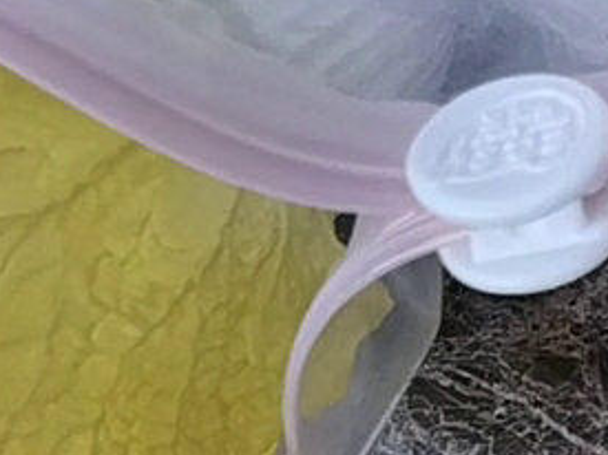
### Now determine: the surface at (498, 387) or the surface at (9, 414), which is farther from the camera?
the surface at (498, 387)

### How far is the surface at (14, 358) from me, looking through this camera? (Unit: millimeters)
91 mm

### Distance of the surface at (606, 363) from the lens? (Unit: millimeters)
192 mm

